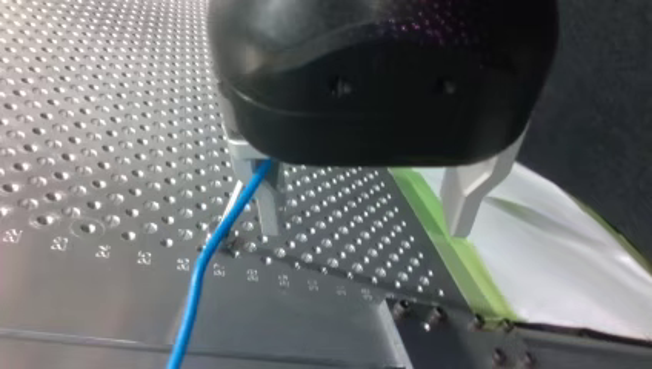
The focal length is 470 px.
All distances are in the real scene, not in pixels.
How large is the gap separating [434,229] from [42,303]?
31.7 centimetres

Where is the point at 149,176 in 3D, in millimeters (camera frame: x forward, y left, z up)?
(304, 118, 15)

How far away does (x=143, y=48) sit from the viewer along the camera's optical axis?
460mm

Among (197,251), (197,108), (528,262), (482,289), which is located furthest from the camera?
(528,262)

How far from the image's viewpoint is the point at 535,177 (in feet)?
2.620

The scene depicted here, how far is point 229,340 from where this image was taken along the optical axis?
23.0 centimetres

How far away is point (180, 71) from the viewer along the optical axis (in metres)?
0.455

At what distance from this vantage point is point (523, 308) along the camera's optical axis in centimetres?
39.0

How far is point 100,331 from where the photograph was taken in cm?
20.3

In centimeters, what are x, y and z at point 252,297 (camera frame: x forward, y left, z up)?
(26.0, 4.4, -5.5)

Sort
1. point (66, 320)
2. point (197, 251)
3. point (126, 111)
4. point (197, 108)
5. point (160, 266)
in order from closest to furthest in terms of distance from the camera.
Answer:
point (66, 320)
point (160, 266)
point (197, 251)
point (126, 111)
point (197, 108)

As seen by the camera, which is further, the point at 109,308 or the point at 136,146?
the point at 136,146

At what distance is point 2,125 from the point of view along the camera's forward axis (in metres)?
0.279

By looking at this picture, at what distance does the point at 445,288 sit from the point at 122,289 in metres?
0.232

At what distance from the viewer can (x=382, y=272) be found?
0.340 metres

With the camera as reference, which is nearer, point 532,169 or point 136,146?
point 136,146

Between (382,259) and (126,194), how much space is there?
0.598 ft

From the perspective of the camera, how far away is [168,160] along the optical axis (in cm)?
32.7

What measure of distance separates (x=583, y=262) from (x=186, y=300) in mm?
508

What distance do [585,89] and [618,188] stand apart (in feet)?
0.553

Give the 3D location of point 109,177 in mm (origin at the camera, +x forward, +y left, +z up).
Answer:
(286, 135, 13)

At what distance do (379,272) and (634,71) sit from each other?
0.629 meters

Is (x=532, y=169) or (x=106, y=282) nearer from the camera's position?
(x=106, y=282)
